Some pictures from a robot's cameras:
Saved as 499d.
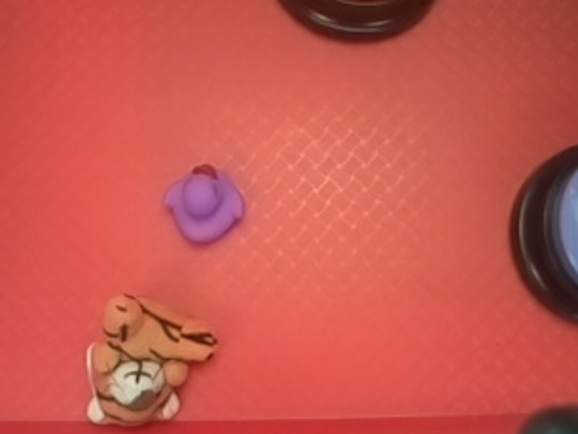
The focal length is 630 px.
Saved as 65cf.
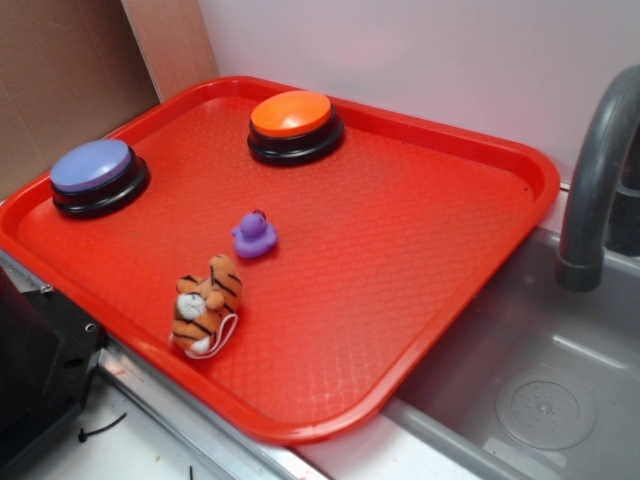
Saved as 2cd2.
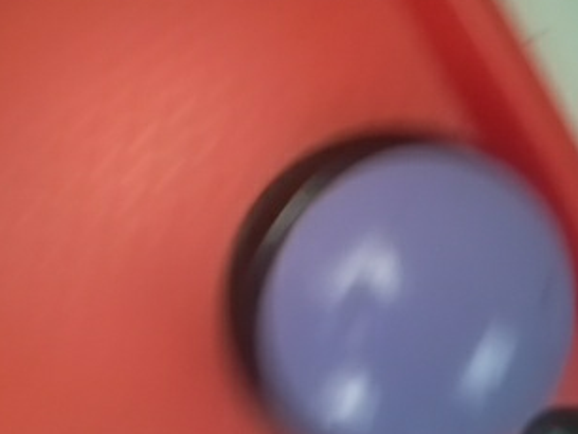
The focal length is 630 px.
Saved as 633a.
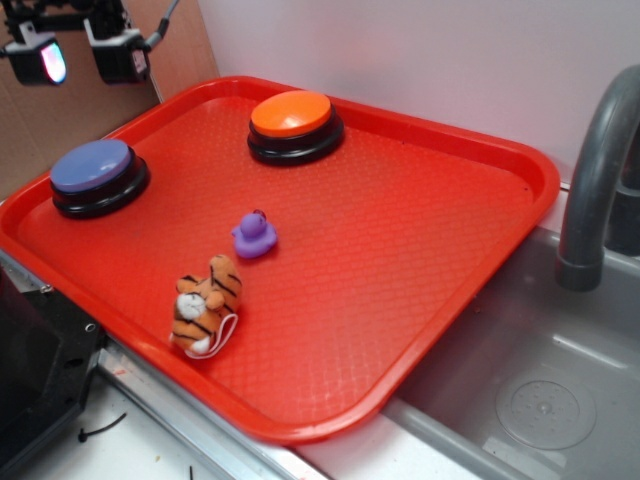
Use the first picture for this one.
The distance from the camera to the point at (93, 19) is 31.4 centimeters.
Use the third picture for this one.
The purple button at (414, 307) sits 13.3 centimeters from the camera.
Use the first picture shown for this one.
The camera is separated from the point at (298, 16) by 31.3 centimeters.
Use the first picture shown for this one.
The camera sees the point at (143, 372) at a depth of 26.4 centimeters.
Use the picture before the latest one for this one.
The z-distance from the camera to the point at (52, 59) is 16.6 centimeters.
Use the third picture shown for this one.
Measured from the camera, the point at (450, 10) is 16.4 centimeters away.
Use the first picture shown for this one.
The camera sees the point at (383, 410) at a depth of 28.2 centimeters.
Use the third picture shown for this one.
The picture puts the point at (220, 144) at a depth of 17.1 centimeters.
